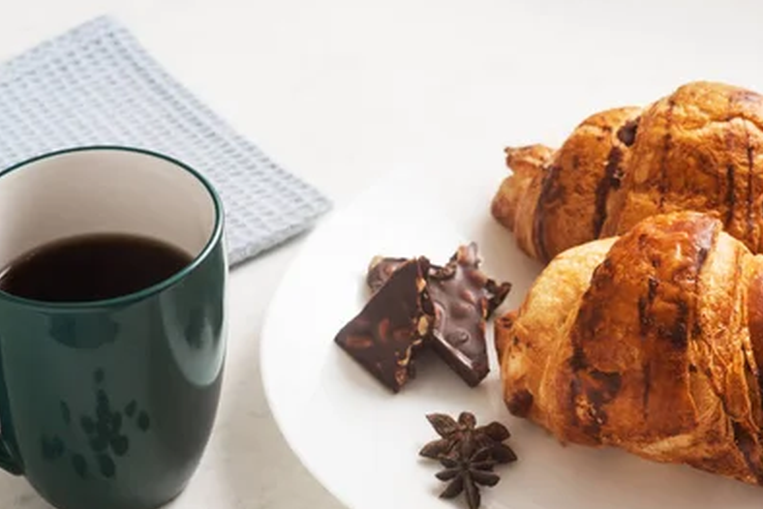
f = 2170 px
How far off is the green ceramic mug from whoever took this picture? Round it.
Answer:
0.62 m.
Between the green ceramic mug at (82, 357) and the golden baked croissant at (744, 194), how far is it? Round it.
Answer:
0.22 m.
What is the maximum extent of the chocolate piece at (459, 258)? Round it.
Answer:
0.05 m.
